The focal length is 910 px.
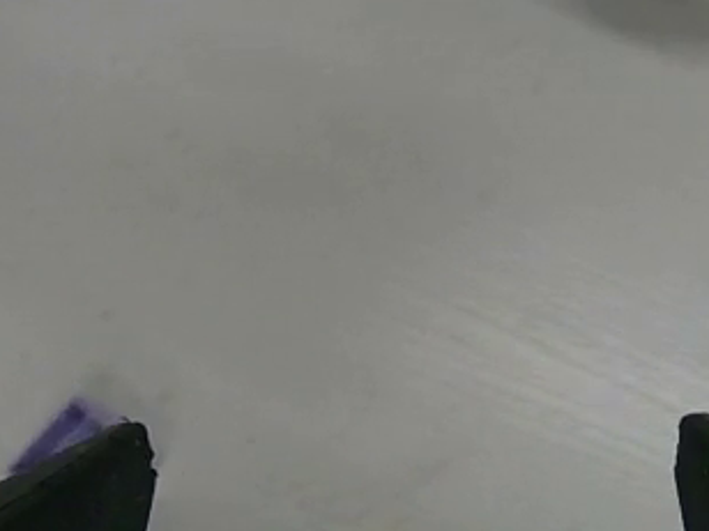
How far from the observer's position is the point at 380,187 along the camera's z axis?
0.324 metres

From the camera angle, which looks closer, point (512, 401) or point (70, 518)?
point (70, 518)

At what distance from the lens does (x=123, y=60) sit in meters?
0.340

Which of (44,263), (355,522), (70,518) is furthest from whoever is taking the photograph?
(44,263)

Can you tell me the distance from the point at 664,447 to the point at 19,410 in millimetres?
219

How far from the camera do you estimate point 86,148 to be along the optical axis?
0.334 meters

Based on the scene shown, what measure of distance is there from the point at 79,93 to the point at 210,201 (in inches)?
2.45

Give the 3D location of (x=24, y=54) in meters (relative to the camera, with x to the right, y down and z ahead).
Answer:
(-0.117, -0.075, 0.343)

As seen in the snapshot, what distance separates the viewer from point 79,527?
0.122 m

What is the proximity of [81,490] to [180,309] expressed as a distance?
198 mm

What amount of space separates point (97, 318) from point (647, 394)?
190mm

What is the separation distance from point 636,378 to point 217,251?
0.151m

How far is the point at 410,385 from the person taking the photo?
12.15 inches

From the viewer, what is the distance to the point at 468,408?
30.5 centimetres

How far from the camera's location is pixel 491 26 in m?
0.334

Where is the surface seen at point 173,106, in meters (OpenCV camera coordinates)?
(-0.063, -0.056, 0.335)

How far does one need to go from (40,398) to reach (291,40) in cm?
15.3

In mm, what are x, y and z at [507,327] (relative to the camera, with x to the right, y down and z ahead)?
(53, 21, 310)

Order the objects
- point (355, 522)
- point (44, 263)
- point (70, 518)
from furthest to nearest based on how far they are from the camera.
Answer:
point (44, 263) > point (355, 522) > point (70, 518)

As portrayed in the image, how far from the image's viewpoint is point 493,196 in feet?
1.051

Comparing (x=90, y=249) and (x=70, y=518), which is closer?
(x=70, y=518)

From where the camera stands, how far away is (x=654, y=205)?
31.6 centimetres
